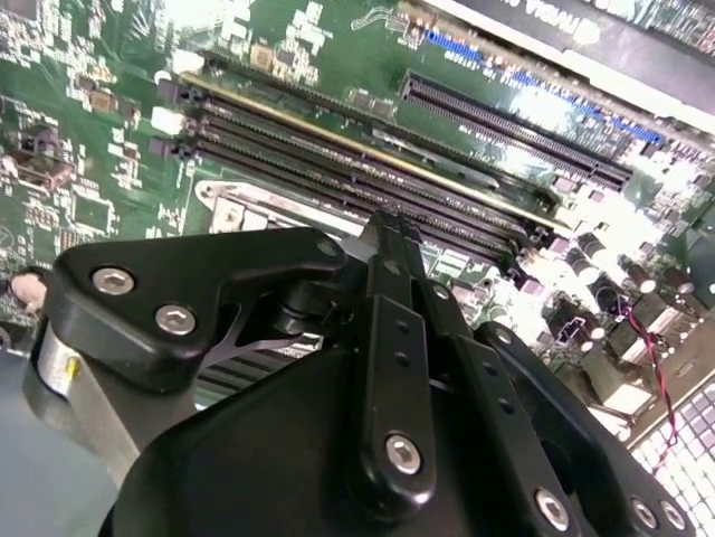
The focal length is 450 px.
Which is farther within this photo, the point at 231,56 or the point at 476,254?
the point at 476,254

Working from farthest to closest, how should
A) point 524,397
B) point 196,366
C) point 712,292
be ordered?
point 712,292 > point 524,397 > point 196,366

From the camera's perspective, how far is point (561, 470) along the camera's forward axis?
0.300 feet

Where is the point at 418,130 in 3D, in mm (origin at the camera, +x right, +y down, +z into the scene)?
(23, -50, 164)

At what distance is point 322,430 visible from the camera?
69 millimetres

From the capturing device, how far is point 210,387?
23.4 centimetres

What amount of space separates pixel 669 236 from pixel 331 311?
156mm

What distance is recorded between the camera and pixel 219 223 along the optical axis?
183 millimetres

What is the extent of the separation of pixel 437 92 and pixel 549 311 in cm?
11.5

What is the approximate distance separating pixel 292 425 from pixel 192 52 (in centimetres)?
12.6

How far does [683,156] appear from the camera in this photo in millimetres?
164

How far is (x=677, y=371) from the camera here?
0.18 m

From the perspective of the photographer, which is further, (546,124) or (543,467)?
(546,124)

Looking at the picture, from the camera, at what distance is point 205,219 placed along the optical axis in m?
0.19

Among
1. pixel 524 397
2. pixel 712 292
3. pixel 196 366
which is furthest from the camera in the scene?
pixel 712 292

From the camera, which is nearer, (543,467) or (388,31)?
(543,467)

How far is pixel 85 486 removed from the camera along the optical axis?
7.36 inches

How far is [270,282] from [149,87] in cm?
11.0

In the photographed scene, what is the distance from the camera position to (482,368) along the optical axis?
0.09m

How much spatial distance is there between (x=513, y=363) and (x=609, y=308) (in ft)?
0.33

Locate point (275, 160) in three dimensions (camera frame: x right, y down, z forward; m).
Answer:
(-0.031, -0.041, 0.172)

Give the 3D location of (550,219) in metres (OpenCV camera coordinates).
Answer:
(0.065, -0.015, 0.147)
